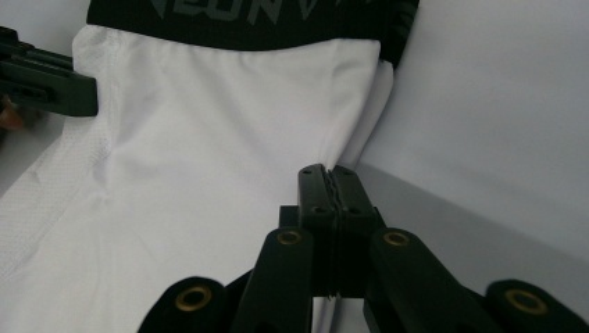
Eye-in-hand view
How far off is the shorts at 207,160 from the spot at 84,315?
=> roughly 8.1 cm
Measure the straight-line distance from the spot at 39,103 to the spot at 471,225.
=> roughly 21.0 cm
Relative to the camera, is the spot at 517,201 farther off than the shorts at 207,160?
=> no
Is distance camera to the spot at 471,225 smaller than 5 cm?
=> no
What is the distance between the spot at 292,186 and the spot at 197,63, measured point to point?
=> roughly 6.8 cm
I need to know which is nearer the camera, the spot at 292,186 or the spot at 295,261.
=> the spot at 295,261
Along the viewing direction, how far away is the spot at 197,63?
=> roughly 12.4 cm
